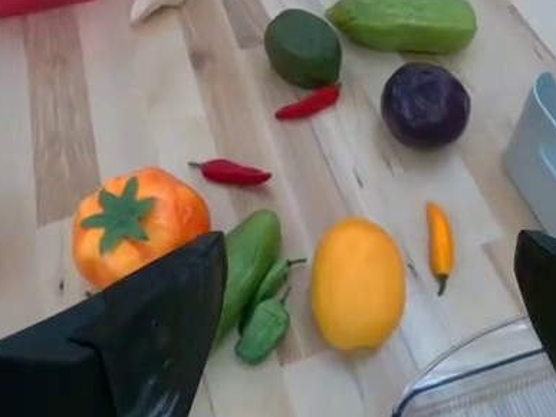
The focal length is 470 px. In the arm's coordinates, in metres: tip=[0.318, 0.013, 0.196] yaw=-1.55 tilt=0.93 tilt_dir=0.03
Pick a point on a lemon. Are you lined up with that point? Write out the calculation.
Lemon: at (355, 285)
Where the gripper would land if it went straight down: (354, 385)
Offset right in the image ≈ 0.001 m
Offset up in the image ≈ 0.044 m
Image right, in the arm's axes = (cos(yaw), sin(yaw)) = (cos(-1.55), sin(-1.55)) = (0.021, -1.000)
Image up, in the arm's axes = (-sin(yaw), cos(yaw)) = (1.000, 0.021)
Move = offset right × image right + offset up × image up = 0.001 × (0.021, -1.000) + 0.044 × (1.000, 0.021) = (0.044, 0.000) m
New position = tip + move = (0.318, 0.013) + (0.044, 0.000) = (0.362, 0.013) m
Length of the move = √(0.044² + 0.000²) = 0.044 m
Lined up (within 0.02 m)? 0.044 ≥ 0.02, so no
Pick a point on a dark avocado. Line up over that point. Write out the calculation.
Dark avocado: at (302, 45)
Where the gripper would land if it went straight down: (354, 385)
Offset right in the image ≈ -0.035 m
Offset up in the image ≈ 0.237 m
Image right, in the arm's axes = (cos(yaw), sin(yaw)) = (cos(-1.55), sin(-1.55)) = (0.021, -1.000)
Image up, in the arm's axes = (-sin(yaw), cos(yaw)) = (1.000, 0.021)
Move = offset right × image right + offset up × image up = -0.035 × (0.021, -1.000) + 0.237 × (1.000, 0.021) = (0.236, 0.040) m
New position = tip + move = (0.318, 0.013) + (0.236, 0.040) = (0.554, 0.053) m
Length of the move = √(0.236² + 0.040²) = 0.239 m
Lined up to begin with (within 0.02 m)? 0.239 ≥ 0.02, so no
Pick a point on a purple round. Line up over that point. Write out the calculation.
Purple round: at (424, 102)
Where the gripper would land if it went straight down: (354, 385)
Offset right in the image ≈ 0.052 m
Offset up in the image ≈ 0.173 m
Image right, in the arm's axes = (cos(yaw), sin(yaw)) = (cos(-1.55), sin(-1.55)) = (0.021, -1.000)
Image up, in the arm's axes = (-sin(yaw), cos(yaw)) = (1.000, 0.021)
Move = offset right × image right + offset up × image up = 0.052 × (0.021, -1.000) + 0.173 × (1.000, 0.021) = (0.174, -0.048) m
New position = tip + move = (0.318, 0.013) + (0.174, -0.048) = (0.492, -0.035) m
Length of the move = √(0.174² + (-0.048)²) = 0.180 m
Lined up to begin with (within 0.02 m)? 0.180 ≥ 0.02, so no
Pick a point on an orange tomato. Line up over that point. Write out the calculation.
Orange tomato: at (138, 220)
Where the gripper would land if it went straight down: (354, 385)
Offset right in the image ≈ -0.122 m
Offset up in the image ≈ 0.077 m
Image right, in the arm's axes = (cos(yaw), sin(yaw)) = (cos(-1.55), sin(-1.55)) = (0.021, -1.000)
Image up, in the arm's axes = (-sin(yaw), cos(yaw)) = (1.000, 0.021)
Move = offset right × image right + offset up × image up = -0.122 × (0.021, -1.000) + 0.077 × (1.000, 0.021) = (0.074, 0.124) m
New position = tip + move = (0.318, 0.013) + (0.074, 0.124) = (0.392, 0.137) m
Length of the move = √(0.074² + 0.124²) = 0.144 m
Lined up to begin with (within 0.02 m)? 0.144 ≥ 0.02, so no
